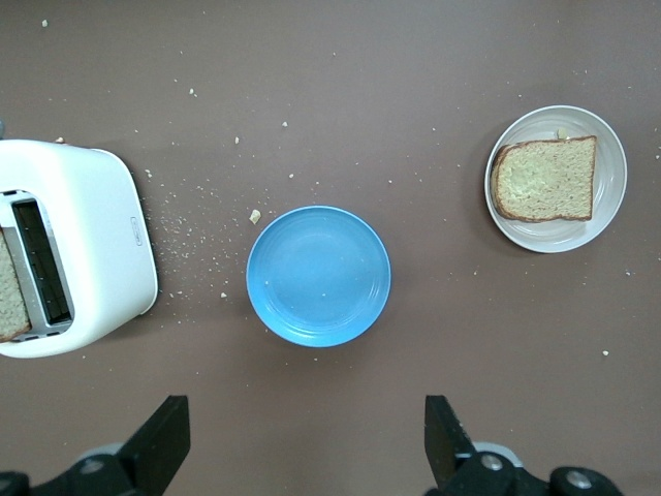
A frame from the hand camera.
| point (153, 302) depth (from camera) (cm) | 55.4 |
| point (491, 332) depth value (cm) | 59.2 |
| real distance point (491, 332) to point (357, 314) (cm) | 20.2 |
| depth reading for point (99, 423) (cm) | 59.4 |
